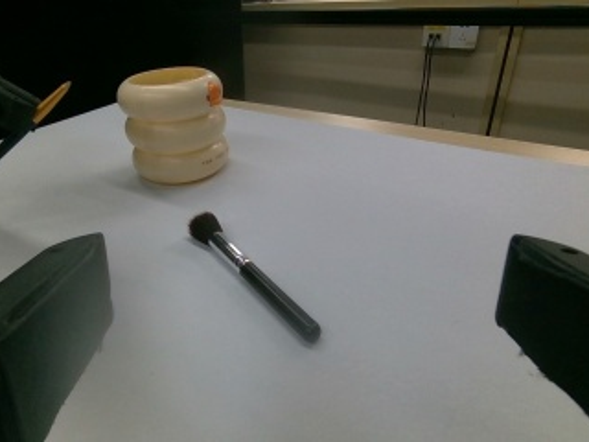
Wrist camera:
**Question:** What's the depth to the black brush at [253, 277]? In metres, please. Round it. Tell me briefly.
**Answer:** Its depth is about 0.26m.

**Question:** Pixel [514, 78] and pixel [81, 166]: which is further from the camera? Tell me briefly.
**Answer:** It would be pixel [514, 78].

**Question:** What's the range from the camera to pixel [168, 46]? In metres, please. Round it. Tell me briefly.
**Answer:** Somewhere near 1.24m.

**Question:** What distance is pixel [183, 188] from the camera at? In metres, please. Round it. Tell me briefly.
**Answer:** 0.39m from the camera.

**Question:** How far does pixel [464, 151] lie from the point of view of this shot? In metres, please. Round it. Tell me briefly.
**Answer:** Pixel [464, 151] sits about 0.45m away.

